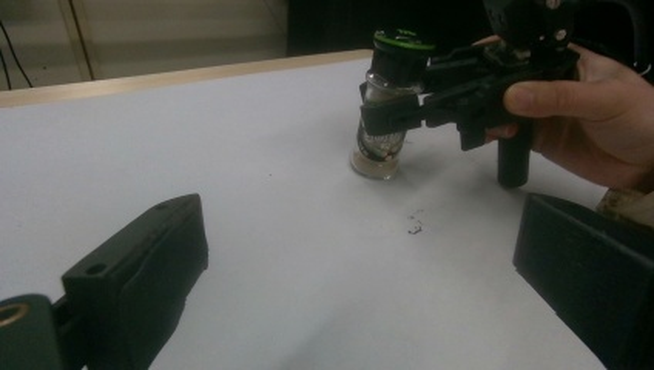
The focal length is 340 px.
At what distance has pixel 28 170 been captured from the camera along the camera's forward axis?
227 mm

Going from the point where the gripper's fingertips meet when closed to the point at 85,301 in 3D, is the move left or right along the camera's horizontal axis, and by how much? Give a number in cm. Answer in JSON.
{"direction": "left", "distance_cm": 5.0}

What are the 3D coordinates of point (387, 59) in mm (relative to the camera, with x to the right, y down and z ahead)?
(40, -83, 221)

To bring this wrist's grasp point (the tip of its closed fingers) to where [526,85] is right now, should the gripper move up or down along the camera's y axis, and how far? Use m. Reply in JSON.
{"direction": "up", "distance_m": 0.066}

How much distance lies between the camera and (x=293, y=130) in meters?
0.324

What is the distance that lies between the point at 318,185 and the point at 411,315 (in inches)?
4.63

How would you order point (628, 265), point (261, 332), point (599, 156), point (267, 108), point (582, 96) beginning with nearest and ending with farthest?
point (628, 265), point (261, 332), point (582, 96), point (599, 156), point (267, 108)

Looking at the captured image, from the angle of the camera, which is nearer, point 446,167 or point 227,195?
point 227,195

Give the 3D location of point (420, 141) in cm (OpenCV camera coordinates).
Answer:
(9.5, -4.5, 34.2)

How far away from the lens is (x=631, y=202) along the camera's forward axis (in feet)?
0.769

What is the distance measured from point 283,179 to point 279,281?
0.310 ft

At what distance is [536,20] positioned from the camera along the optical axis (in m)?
0.195

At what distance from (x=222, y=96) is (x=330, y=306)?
10.99 inches

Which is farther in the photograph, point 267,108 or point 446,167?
point 267,108

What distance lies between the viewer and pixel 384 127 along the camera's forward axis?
235mm

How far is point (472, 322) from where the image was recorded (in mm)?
175

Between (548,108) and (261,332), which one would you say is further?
(548,108)

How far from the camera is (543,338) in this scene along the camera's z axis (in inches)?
6.83

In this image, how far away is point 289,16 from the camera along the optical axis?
1605 millimetres

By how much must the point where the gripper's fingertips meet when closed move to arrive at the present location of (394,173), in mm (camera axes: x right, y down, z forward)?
(46, -17, 162)

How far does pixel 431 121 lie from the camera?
224 millimetres

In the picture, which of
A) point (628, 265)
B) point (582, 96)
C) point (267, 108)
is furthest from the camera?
point (267, 108)

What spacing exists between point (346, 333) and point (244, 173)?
0.477 feet

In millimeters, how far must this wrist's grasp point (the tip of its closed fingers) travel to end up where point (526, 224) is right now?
50

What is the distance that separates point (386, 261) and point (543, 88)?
13.7cm

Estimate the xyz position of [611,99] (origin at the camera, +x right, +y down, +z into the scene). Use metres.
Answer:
(0.165, -0.050, 0.192)

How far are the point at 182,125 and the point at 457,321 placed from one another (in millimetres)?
270
